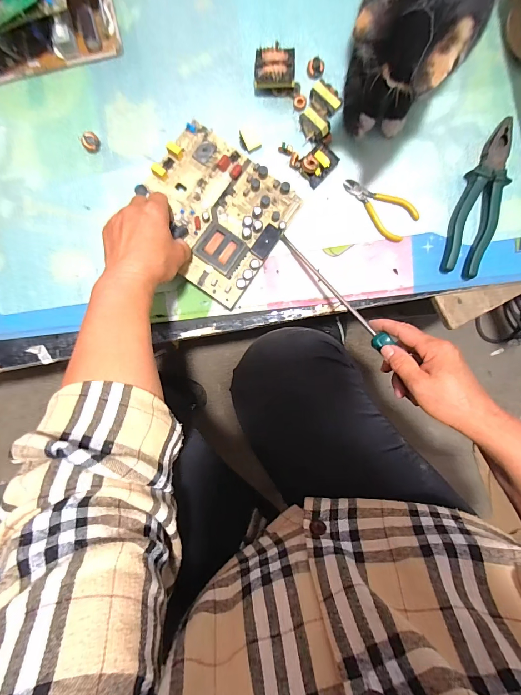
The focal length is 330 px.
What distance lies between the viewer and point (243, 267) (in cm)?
43.6

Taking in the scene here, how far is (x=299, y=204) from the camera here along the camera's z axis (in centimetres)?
44.8

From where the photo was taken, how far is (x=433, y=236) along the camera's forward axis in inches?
17.53

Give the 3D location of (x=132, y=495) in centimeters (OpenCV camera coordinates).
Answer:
(-9.0, 10.4, 23.0)

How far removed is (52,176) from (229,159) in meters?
0.247

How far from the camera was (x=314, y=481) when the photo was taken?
0.316 metres

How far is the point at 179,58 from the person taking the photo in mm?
435

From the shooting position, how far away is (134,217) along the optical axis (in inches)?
13.46

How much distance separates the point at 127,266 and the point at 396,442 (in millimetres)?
319

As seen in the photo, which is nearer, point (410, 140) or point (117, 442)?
point (117, 442)

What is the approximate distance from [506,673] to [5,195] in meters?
0.672

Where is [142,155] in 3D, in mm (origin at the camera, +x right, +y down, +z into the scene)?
(-162, -263, 450)

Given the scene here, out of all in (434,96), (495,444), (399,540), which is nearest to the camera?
(399,540)

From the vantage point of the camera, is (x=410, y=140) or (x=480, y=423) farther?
(x=410, y=140)

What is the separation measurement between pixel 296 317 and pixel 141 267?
0.749ft

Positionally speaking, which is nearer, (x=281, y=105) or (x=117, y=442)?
(x=117, y=442)

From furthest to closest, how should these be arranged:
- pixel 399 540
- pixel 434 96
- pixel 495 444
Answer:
pixel 434 96
pixel 495 444
pixel 399 540

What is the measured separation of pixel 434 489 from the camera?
1.075ft

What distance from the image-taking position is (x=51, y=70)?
1.452 feet

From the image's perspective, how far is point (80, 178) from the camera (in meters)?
0.454

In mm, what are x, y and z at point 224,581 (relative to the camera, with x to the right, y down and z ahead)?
(-26, 170, 237)

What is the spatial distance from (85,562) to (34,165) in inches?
19.95

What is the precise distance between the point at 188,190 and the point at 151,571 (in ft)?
1.371
